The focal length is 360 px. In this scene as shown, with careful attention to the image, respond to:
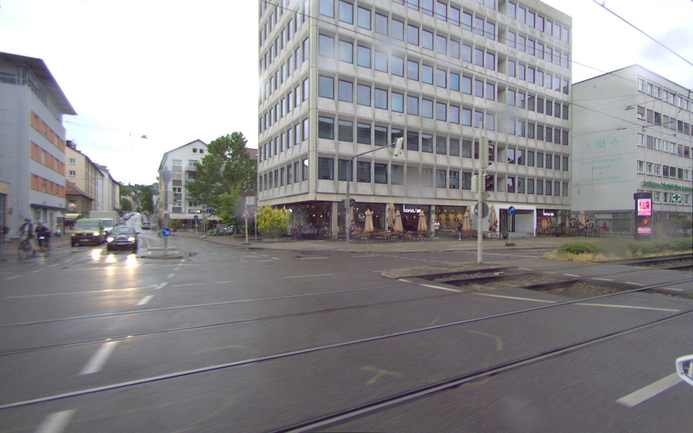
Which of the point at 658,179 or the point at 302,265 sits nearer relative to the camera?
the point at 302,265

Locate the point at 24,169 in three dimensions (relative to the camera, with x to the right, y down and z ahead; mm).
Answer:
(-32053, -4764, 35110)

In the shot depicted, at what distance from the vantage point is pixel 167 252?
17358 mm

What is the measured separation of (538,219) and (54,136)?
64304mm

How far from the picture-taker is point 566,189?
1896 inches

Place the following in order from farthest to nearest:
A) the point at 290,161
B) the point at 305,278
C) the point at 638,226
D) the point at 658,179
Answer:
1. the point at 658,179
2. the point at 638,226
3. the point at 290,161
4. the point at 305,278

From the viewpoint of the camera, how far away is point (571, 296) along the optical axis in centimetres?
684

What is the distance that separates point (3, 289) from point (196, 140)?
73.5 m

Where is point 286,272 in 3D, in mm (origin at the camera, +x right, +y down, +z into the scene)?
(-1763, 1446, 9983)

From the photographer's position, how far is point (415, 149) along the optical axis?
114ft

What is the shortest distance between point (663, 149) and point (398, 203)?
130 ft

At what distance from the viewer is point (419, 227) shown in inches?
1146

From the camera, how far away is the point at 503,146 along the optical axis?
136 ft

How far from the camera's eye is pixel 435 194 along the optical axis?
36025mm

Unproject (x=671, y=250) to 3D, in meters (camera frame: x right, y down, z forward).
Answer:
(17.14, 1.59, 18.90)

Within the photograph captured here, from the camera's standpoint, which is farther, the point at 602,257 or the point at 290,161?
the point at 290,161

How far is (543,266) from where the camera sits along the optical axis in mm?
11231

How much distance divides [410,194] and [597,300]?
1115 inches

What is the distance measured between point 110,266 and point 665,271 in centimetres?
1684

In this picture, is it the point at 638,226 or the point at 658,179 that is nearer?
the point at 638,226

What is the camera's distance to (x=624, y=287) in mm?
7854

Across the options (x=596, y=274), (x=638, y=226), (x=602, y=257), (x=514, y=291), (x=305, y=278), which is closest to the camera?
(x=514, y=291)

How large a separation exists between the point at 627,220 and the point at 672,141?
15635mm
